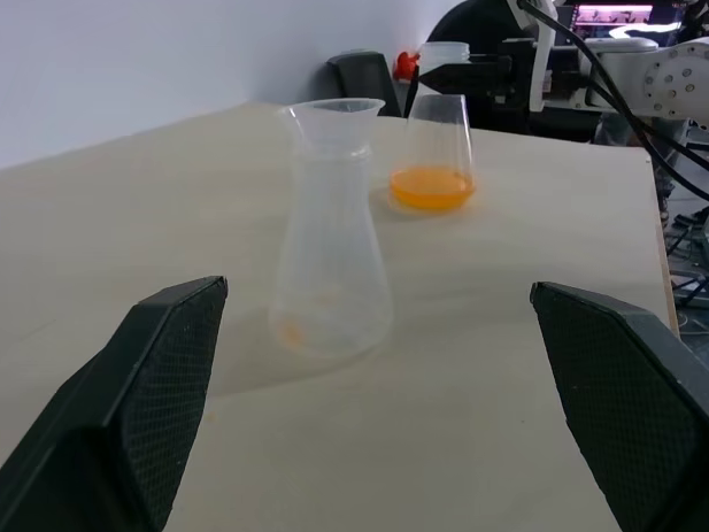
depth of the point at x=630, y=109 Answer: Around 13.0 in.
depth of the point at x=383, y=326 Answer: Around 11.6 in.
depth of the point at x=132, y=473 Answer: Around 2.4 in.
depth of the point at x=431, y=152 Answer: Around 17.3 in.
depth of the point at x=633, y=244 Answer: Around 16.6 in.
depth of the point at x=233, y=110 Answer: Around 33.6 in.
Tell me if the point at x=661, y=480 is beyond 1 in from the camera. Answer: Yep.
